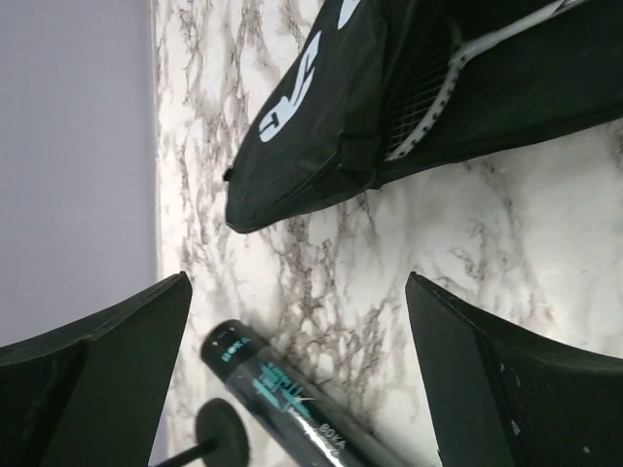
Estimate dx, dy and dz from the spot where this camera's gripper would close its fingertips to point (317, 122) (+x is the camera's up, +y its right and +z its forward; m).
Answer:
(0.086, 0.008, 0.071)

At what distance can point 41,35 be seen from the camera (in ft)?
1.738

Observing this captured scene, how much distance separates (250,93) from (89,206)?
0.307 meters

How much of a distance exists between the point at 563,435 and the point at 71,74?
695 mm

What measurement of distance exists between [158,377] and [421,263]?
270 millimetres

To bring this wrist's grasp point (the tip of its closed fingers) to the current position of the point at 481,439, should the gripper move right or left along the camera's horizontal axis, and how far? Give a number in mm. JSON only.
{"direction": "right", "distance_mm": 44}

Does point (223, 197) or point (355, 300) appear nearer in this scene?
point (355, 300)

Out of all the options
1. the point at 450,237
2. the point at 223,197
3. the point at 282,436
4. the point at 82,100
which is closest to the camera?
the point at 450,237

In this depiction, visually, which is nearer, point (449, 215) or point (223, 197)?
point (449, 215)

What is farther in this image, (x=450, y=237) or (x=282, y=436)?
(x=282, y=436)

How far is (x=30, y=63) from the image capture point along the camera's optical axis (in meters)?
0.520

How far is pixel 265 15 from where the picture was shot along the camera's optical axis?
1.532 ft

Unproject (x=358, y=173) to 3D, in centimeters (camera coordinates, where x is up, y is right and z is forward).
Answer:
(3.6, 2.5, 21.1)

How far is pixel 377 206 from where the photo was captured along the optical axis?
0.374 metres

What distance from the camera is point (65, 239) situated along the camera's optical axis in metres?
0.548

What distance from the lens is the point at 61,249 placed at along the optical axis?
54.4 centimetres

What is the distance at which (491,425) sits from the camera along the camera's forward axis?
0.081m

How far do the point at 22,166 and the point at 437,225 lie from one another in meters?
0.538

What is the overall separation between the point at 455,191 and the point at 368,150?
152 millimetres

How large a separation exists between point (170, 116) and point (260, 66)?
0.213 m

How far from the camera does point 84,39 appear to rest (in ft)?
1.880

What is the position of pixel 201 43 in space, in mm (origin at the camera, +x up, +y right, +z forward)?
(284, -163, 551)

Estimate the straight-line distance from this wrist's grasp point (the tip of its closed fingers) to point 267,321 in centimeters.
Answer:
34.2

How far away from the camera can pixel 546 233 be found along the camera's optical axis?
28.3 centimetres

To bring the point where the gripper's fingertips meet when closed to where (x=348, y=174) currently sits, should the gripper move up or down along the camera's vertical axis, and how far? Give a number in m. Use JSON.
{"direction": "up", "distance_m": 0.054}

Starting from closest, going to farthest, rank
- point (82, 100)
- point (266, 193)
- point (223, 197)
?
point (266, 193) < point (223, 197) < point (82, 100)

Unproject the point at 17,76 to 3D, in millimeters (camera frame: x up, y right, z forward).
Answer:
(218, -400, 508)
